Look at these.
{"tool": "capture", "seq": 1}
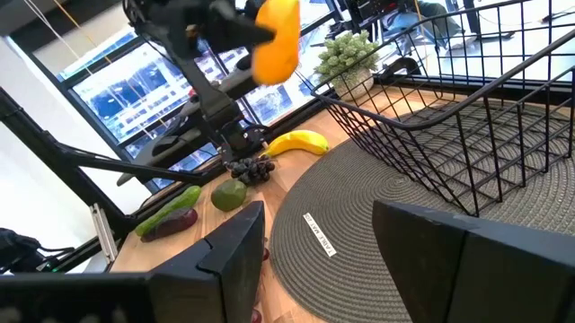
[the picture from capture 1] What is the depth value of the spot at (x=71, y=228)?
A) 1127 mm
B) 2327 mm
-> B
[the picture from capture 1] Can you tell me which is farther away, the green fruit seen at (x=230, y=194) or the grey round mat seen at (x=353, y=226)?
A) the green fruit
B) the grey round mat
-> A
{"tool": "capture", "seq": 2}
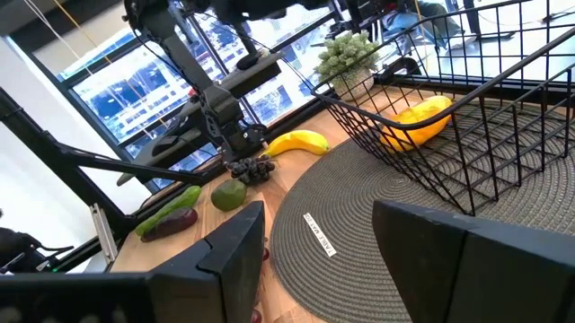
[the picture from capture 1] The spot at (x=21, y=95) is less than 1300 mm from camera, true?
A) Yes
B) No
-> B
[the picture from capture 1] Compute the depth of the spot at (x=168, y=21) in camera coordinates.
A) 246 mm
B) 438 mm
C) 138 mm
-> B
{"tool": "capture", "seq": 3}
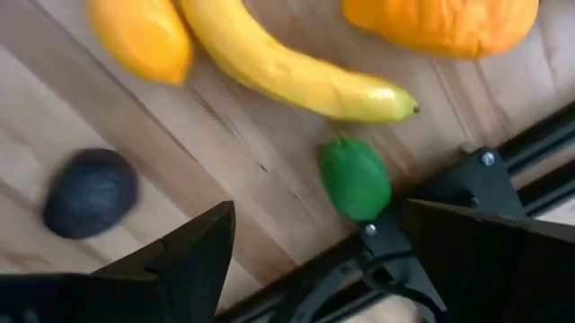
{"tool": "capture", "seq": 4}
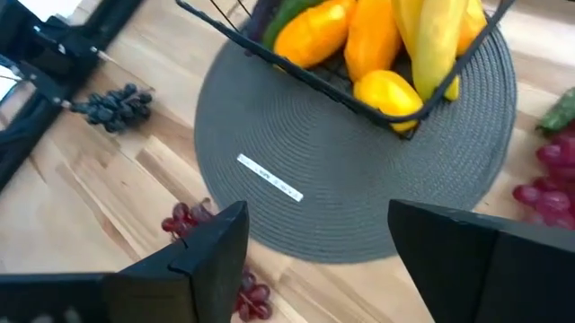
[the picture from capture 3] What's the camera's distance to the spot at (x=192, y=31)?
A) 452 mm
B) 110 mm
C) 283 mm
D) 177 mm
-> D
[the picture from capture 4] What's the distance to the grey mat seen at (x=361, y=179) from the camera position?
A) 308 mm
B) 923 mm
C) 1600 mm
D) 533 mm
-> A
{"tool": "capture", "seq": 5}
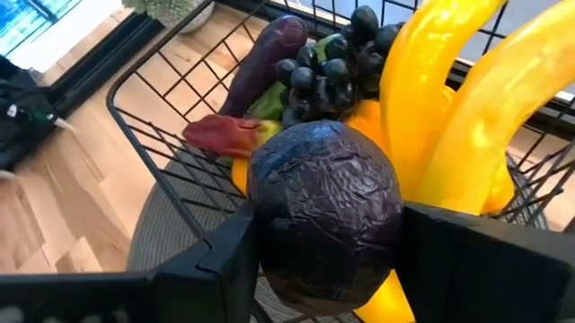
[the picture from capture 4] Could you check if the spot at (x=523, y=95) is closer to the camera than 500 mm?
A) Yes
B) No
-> A
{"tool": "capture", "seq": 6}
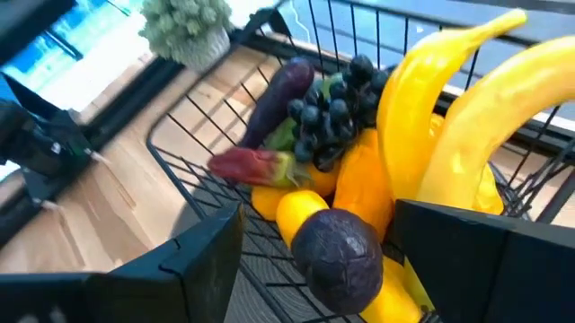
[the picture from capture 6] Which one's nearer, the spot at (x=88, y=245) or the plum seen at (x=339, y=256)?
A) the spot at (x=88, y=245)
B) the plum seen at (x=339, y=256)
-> B
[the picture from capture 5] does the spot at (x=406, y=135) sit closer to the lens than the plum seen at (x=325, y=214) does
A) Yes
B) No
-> B
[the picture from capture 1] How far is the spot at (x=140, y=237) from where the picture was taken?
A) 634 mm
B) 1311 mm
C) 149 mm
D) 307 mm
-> A
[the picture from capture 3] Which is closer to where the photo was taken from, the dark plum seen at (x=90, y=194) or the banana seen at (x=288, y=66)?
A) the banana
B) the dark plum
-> A
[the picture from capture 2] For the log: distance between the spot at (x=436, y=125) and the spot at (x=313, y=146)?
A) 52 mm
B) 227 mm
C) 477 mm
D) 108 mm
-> B
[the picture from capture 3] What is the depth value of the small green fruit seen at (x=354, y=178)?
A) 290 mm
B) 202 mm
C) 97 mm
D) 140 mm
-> B
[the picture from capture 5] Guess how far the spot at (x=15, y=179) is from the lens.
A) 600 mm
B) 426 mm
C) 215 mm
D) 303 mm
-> B
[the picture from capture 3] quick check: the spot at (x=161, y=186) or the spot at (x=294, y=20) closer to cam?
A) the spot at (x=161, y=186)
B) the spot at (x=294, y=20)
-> B
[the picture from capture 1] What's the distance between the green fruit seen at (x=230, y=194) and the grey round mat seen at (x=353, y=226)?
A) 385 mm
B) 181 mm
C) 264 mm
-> C
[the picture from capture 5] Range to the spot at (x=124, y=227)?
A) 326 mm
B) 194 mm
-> A
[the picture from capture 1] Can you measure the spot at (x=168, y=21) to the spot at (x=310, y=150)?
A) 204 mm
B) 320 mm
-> B
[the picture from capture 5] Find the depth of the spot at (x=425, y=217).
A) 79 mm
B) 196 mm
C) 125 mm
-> A
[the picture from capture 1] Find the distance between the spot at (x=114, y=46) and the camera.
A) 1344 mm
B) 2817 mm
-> B
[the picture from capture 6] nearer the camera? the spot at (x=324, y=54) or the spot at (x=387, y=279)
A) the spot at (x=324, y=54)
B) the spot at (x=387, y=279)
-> B
